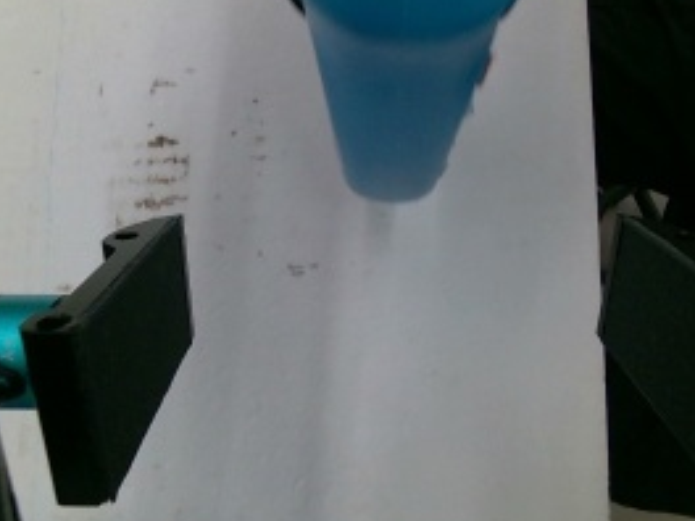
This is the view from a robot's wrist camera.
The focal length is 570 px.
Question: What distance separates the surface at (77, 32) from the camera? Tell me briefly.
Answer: The depth of the surface at (77, 32) is 12.7 inches.

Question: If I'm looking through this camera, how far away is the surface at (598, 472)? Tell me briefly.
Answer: The surface at (598, 472) lies at roughly 11.8 inches from the camera.

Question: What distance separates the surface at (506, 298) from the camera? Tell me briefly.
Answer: In this image, the depth of the surface at (506, 298) is roughly 12.1 inches.

